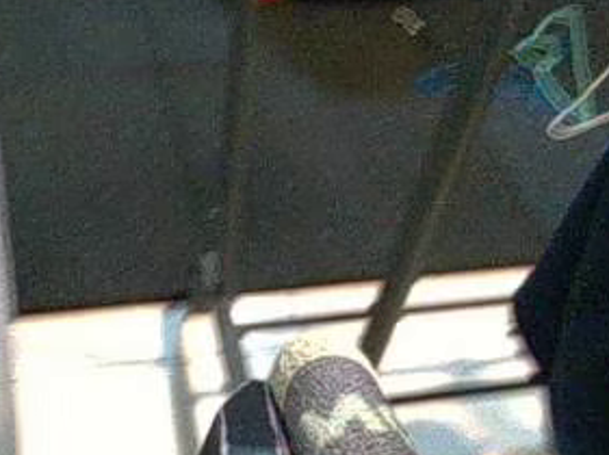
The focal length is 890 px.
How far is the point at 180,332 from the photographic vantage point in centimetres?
101.5

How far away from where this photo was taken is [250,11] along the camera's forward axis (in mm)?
702

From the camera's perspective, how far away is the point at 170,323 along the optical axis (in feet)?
3.359

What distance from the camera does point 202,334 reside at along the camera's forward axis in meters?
1.017

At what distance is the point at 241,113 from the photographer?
0.764 m

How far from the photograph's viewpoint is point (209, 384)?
967mm

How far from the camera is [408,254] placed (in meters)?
0.456
